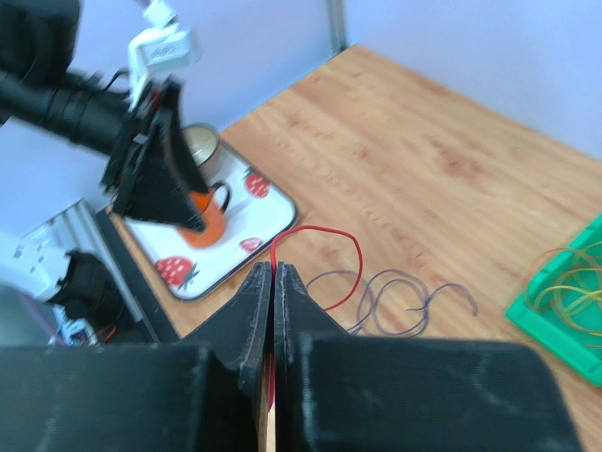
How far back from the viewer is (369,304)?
61.3 centimetres

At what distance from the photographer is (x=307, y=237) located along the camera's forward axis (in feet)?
2.298

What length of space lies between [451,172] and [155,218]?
54.2 centimetres

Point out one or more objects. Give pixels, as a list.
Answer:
- thin red cable (323,229)

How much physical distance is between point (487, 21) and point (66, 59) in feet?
2.174

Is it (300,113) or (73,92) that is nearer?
(73,92)

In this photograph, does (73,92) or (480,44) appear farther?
(480,44)

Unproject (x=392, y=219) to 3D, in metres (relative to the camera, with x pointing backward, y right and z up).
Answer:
(-0.691, 0.153, 0.011)

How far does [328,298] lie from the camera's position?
2.064ft

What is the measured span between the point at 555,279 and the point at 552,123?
308 millimetres

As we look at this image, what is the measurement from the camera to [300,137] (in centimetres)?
84.5

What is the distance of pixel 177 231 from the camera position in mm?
752

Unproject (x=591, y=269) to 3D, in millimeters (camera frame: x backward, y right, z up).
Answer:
(-573, 392, -58)

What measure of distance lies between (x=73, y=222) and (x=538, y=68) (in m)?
0.909

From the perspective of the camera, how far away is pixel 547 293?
0.554m

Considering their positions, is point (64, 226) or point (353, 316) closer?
point (353, 316)

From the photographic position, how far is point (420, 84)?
34.34 inches

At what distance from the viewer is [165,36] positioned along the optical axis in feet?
1.005
